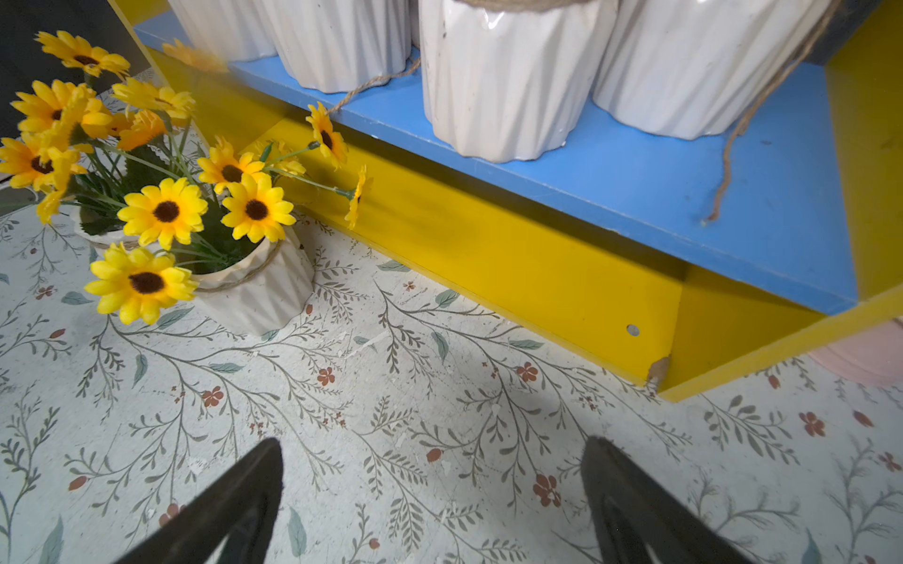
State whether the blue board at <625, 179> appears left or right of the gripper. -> Right
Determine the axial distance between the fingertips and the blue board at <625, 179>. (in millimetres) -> Around 114 millimetres
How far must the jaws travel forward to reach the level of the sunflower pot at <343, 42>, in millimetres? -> Around 167 millimetres
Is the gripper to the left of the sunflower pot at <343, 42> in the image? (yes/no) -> No
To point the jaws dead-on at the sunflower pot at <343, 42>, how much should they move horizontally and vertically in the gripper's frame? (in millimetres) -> 60 millimetres to the left, then 121 millimetres up
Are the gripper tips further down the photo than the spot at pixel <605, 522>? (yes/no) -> No
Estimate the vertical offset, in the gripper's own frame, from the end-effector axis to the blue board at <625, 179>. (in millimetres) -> 56 millimetres up
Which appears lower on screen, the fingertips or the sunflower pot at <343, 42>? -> The fingertips
